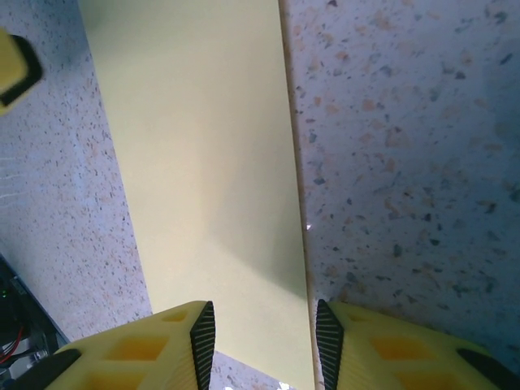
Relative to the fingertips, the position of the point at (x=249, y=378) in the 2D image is lower.
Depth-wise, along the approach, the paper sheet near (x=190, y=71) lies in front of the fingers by 4.8 cm.
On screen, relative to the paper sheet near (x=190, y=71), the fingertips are lower.
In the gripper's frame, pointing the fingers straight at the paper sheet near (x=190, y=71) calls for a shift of 2.6 cm to the left and 6.3 cm up.
